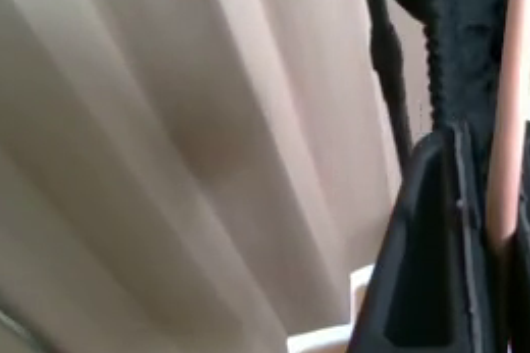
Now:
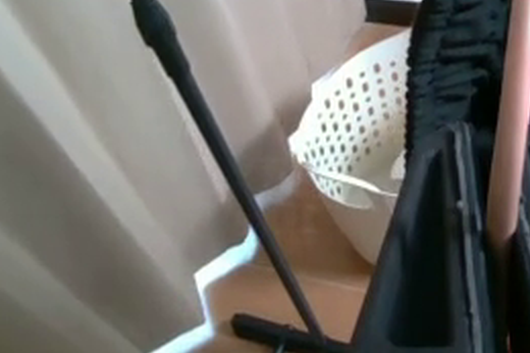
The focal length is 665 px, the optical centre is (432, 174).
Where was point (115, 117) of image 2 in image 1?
[319, 115]
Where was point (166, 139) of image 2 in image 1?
[357, 144]
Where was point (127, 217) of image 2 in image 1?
[307, 209]
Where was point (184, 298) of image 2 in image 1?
[336, 294]
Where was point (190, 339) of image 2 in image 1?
[333, 334]
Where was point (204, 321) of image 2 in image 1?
[346, 319]
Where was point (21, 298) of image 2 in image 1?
[204, 263]
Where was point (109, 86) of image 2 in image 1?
[322, 87]
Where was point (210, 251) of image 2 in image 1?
[367, 255]
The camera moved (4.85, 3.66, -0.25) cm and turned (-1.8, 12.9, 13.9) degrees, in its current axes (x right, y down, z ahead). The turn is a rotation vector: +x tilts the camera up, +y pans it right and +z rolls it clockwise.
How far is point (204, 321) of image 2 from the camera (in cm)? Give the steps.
Match in image 1: (346, 319)
Lens distortion: small
With the camera's turn undone = (346, 319) rotated by (1.8, -12.9, -13.9) degrees = (227, 340)
Disparity in x = 227 - 204 = 23 px
Pixels from centre = 227 - 432 = -205 px
Depth = (focal length · move right - pixels from centre · move ahead) / disparity = (665 · 4.85 - (-205) · (-0.25)) / 23 = (3225.25 - 51.25) / 23 = 3174 / 23 = 138.0 cm
